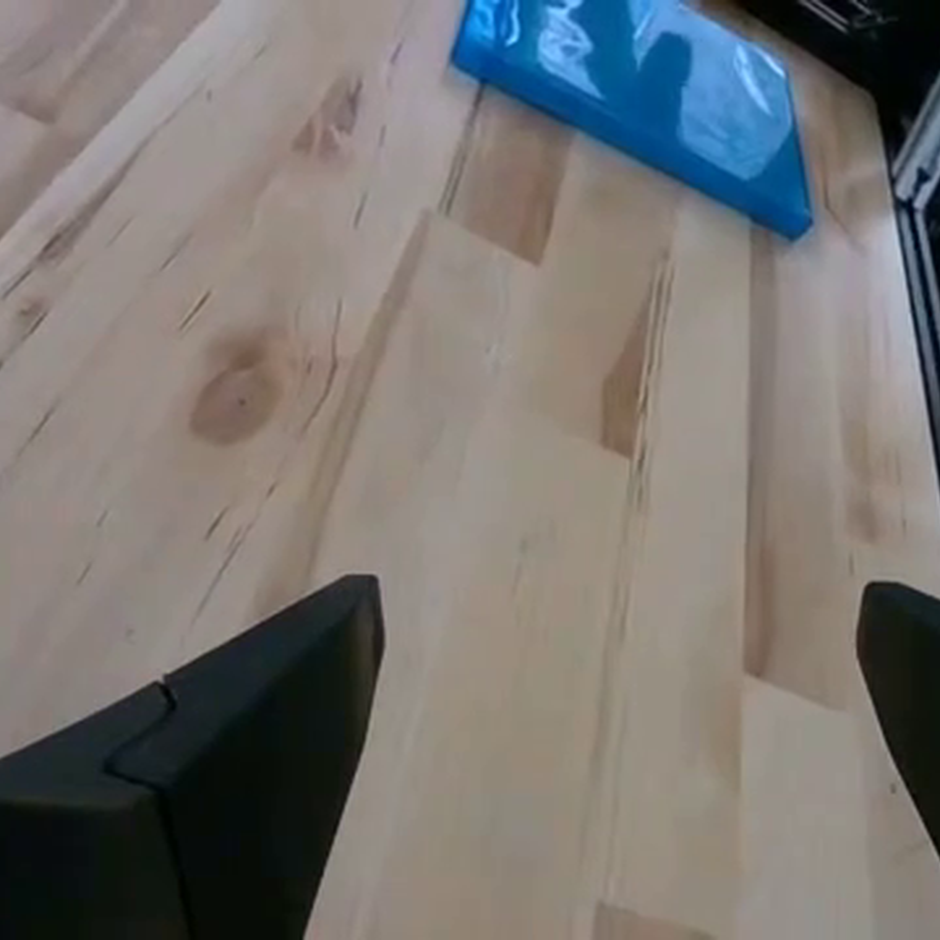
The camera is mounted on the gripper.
Say whether the blue case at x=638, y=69 is less than 46 centimeters from the pincer tips. Reply YES or NO. YES
